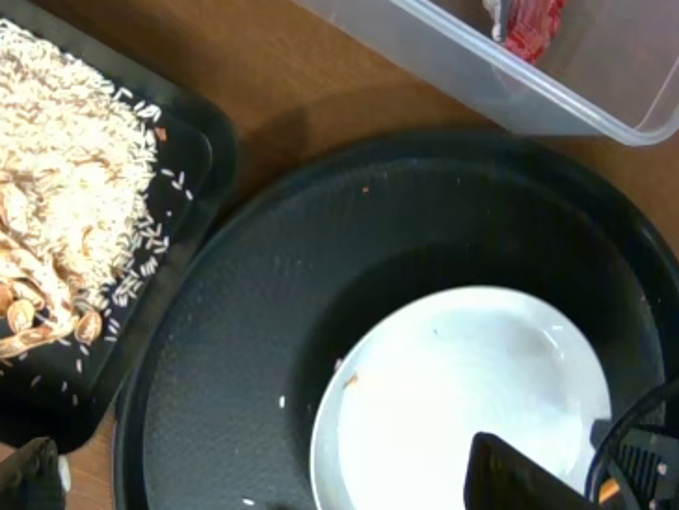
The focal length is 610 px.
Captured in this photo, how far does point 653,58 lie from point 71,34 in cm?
28.1

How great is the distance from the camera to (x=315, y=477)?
1.131 ft

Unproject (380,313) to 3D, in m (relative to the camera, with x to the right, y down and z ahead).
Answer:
(0.022, 0.034, 0.354)

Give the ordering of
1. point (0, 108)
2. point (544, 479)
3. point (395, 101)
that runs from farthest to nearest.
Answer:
1. point (395, 101)
2. point (0, 108)
3. point (544, 479)

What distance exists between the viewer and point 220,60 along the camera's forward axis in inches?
12.41

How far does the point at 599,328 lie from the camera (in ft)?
1.297

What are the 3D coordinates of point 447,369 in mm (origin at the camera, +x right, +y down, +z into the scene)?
(62, 68, 366)

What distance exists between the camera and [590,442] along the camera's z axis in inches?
15.37

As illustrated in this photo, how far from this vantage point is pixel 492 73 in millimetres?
274

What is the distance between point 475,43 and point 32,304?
0.242 metres

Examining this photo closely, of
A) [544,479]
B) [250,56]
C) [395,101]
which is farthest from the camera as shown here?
[395,101]

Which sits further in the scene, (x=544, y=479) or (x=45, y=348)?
(x=45, y=348)

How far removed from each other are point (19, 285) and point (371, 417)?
0.208 m

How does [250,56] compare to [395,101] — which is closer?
[250,56]

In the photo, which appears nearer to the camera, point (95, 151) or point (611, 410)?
point (95, 151)

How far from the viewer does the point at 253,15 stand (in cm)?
31.8

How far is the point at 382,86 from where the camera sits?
1.123ft

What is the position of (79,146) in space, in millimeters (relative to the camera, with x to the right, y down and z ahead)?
(-132, -55, 294)

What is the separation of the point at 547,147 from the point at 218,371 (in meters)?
0.224

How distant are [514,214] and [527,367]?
0.306 feet

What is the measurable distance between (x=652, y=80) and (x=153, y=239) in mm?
251

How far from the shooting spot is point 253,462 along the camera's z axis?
1.124 feet

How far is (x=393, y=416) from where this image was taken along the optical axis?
362 millimetres
